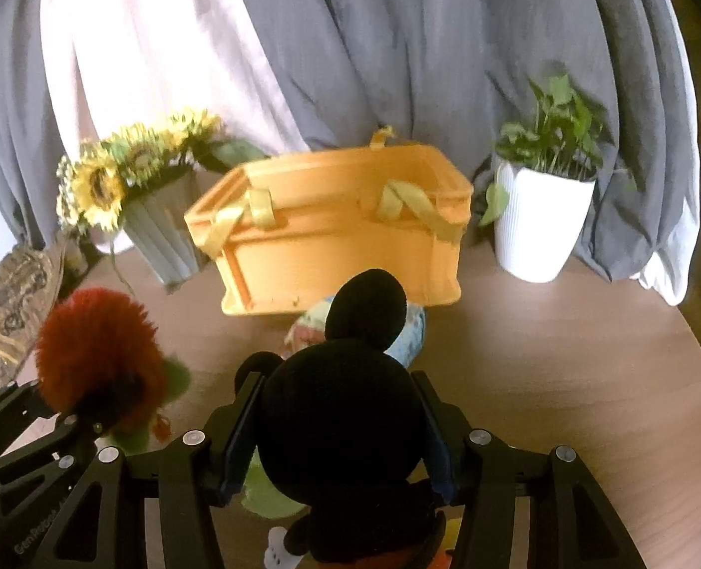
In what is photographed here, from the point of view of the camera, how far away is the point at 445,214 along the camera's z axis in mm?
263

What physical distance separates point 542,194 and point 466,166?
0.164m

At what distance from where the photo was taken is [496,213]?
301mm

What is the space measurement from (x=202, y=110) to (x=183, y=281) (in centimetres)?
26.8

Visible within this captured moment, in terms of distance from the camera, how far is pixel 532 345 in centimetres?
28.6

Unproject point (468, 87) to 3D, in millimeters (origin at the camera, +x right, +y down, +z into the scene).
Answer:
(160, -263, 328)

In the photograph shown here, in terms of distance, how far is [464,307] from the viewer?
34.3 cm

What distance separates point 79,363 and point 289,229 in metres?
0.220

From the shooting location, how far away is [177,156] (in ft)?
1.103

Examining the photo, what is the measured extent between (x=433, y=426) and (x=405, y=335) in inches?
6.62

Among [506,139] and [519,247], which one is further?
[519,247]

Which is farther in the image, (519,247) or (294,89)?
(294,89)

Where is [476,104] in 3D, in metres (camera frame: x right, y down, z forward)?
(0.175, -0.249, 0.348)

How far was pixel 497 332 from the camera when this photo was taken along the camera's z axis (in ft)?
1.006

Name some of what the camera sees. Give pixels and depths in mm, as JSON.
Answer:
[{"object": "brown table", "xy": [555, 352], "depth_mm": 273}, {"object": "black mouse plush", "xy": [336, 411], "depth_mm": 88}]

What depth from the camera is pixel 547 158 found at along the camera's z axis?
293 mm

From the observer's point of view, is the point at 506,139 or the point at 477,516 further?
the point at 506,139

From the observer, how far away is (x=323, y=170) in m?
0.412
